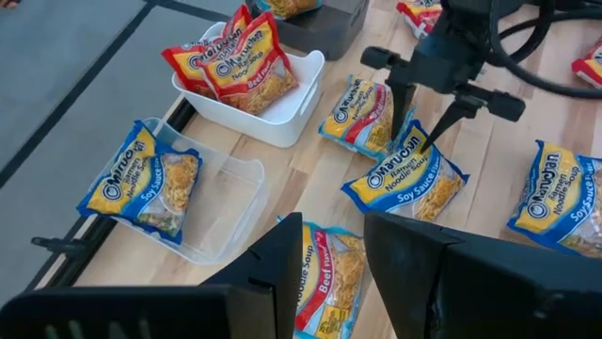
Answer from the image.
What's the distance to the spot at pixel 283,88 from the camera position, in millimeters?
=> The range from the camera to the spot at pixel 283,88 is 494 millimeters.
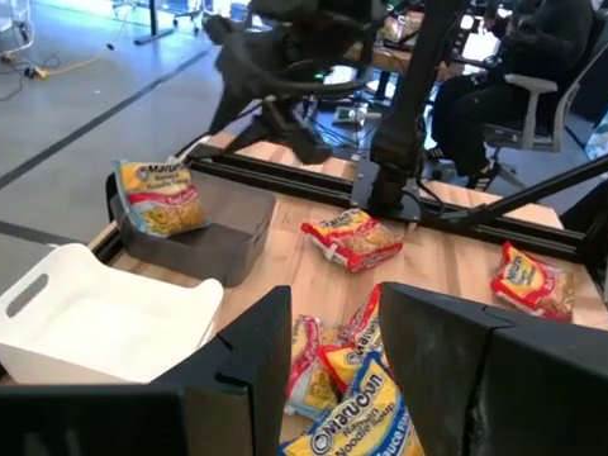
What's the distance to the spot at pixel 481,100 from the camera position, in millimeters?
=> The range from the camera to the spot at pixel 481,100 is 2318 millimeters.
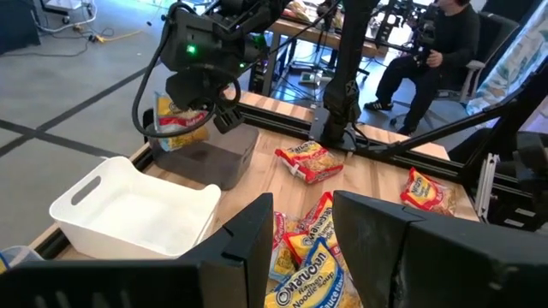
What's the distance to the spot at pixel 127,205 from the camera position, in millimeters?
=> The range from the camera to the spot at pixel 127,205 is 467 millimeters.
